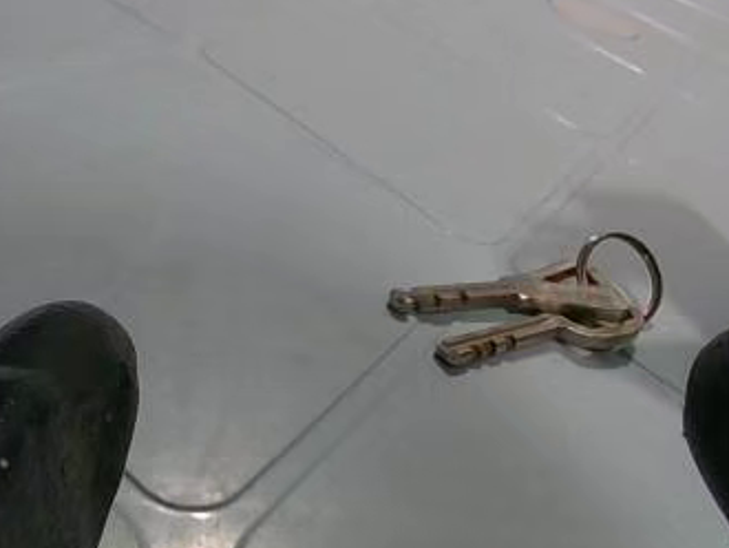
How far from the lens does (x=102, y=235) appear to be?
0.170 m

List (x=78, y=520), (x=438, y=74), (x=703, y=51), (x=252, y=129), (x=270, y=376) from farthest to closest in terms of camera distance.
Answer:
(x=703, y=51)
(x=438, y=74)
(x=252, y=129)
(x=270, y=376)
(x=78, y=520)

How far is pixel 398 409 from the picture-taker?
0.509 feet

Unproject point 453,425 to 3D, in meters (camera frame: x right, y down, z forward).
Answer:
(0.016, 0.026, 0.156)

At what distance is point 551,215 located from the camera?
0.783ft

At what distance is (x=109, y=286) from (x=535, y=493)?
0.081 m

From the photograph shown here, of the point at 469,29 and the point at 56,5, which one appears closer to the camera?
the point at 56,5

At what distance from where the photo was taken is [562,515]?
14.5cm

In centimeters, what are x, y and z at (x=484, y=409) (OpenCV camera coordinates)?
(2.2, 2.5, 16.2)

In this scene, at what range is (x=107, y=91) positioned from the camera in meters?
0.221

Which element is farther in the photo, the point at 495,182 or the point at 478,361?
the point at 495,182

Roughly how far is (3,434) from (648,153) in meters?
0.275

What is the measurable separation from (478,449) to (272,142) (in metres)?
0.105

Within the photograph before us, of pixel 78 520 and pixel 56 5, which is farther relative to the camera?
pixel 56 5

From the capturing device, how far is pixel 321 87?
0.266 m

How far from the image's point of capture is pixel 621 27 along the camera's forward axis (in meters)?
0.461

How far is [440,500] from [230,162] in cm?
10.3

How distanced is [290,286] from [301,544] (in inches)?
2.43

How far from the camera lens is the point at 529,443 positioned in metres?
0.158

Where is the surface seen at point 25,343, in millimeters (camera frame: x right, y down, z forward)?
(-32, 7, 85)

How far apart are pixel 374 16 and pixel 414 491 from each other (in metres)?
0.243

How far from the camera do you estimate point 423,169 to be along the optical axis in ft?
0.785

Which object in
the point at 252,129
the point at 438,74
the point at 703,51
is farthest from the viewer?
the point at 703,51
